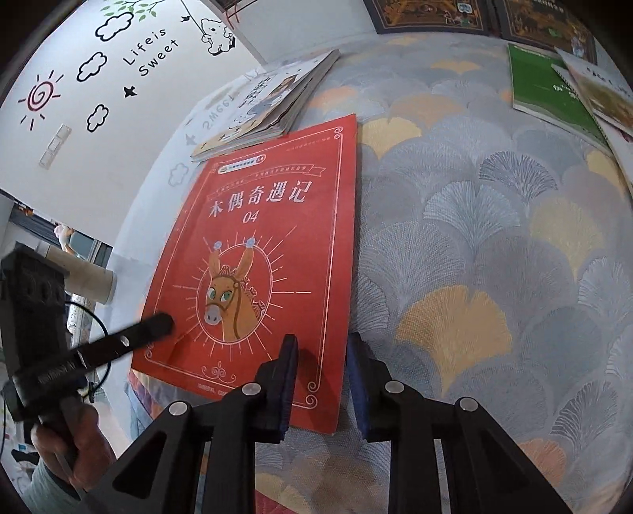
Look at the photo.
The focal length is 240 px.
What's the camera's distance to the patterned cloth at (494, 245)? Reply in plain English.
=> That's 0.102 m.
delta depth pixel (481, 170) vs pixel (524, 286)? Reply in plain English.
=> By about 0.027 m.
